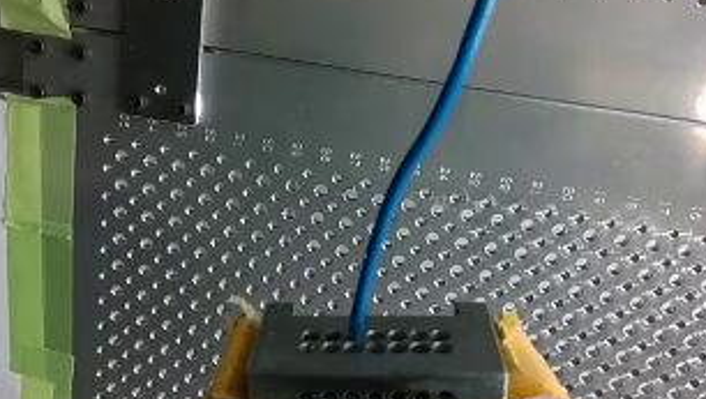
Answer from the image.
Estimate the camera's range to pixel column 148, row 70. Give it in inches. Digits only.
18.3

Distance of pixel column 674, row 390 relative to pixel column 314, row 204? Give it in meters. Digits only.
0.278

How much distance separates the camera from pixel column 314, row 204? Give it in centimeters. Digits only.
47.4

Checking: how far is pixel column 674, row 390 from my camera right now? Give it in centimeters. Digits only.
46.9

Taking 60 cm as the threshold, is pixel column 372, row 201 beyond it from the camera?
no

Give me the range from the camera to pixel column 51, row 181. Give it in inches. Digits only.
19.6

